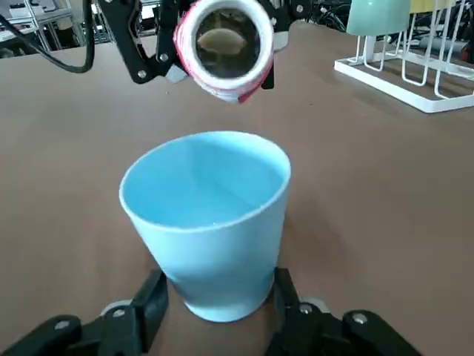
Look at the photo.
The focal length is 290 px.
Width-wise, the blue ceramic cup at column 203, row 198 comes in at 68 millimetres.
